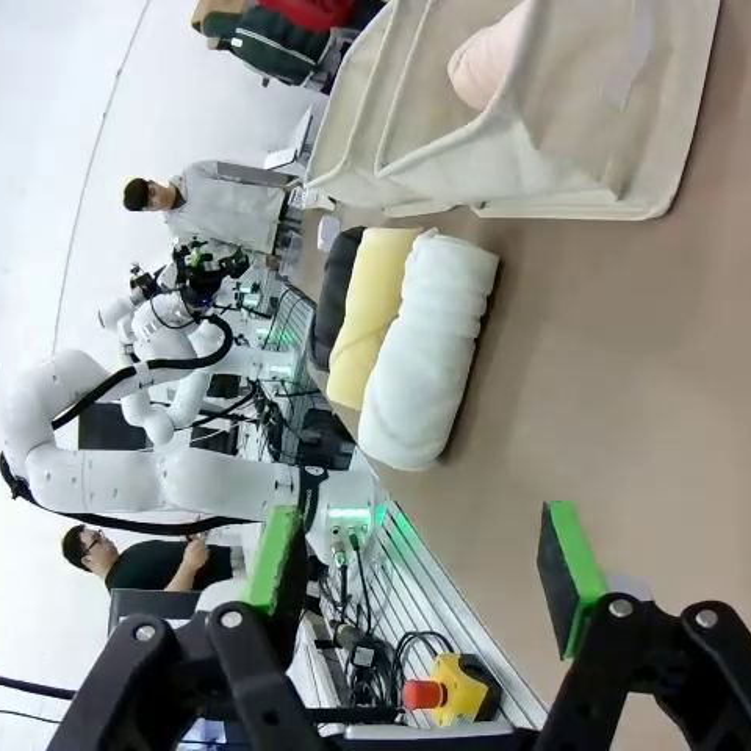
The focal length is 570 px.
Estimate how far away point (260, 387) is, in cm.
210.6
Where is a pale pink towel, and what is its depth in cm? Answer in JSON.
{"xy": [481, 63], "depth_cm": 42.7}
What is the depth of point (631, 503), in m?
0.31
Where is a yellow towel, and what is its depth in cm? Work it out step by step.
Location: (379, 266)
Edge pixels: (344, 404), (392, 229)
Apparent span = sqrt((392 - 344)^2 + (404 - 229)^2) = 181 px
Actual span: about 20.9 cm
Depth = focal length * actual span / apparent span = 570 * 20.9 / 181 = 65.8 cm
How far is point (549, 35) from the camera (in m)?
0.26
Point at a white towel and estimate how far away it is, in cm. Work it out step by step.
Location: (415, 391)
Edge pixels: (391, 465), (462, 241)
Apparent span = sqrt((462 - 391)^2 + (465 - 241)^2) = 235 px
Actual span: about 20.3 cm
Depth = focal length * actual span / apparent span = 570 * 20.3 / 235 = 49.2 cm
